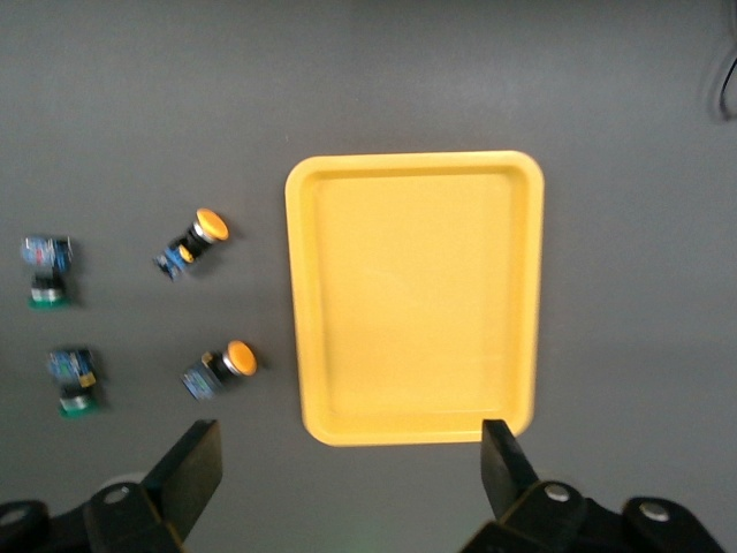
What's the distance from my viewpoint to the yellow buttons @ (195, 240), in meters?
approx. 0.475 meters
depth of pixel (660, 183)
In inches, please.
approx. 19.0 inches
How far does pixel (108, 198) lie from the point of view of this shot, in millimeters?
approx. 492 millimeters
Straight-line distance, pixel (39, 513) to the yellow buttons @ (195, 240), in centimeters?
approx. 40.5 centimeters
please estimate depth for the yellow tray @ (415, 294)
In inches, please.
approx. 20.2 inches
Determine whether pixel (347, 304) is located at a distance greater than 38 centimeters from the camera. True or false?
true
